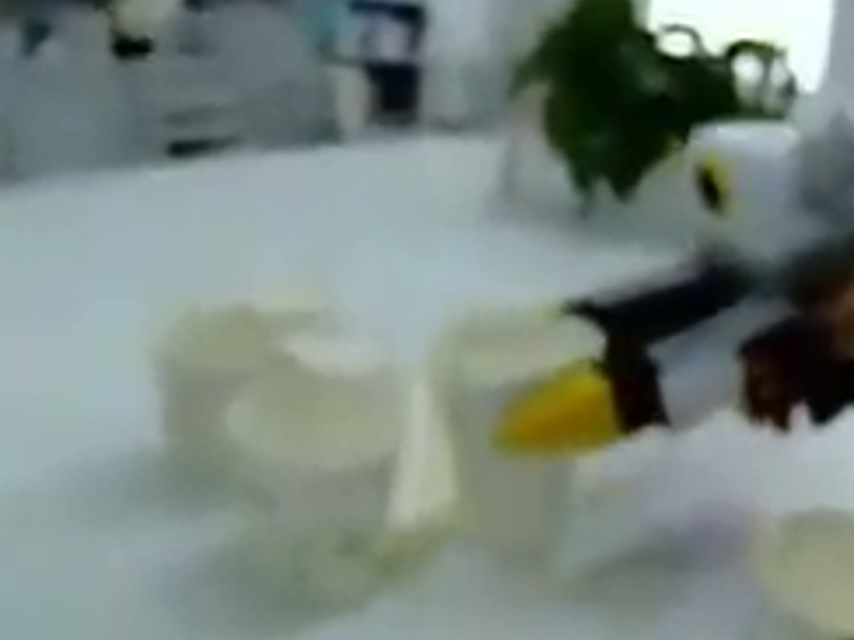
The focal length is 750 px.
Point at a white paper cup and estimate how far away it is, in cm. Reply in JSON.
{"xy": [211, 347], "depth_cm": 35.7}
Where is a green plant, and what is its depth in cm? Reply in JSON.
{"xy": [631, 89], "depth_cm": 77.4}
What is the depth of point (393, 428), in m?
0.299
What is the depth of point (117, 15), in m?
3.500
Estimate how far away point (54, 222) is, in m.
0.810
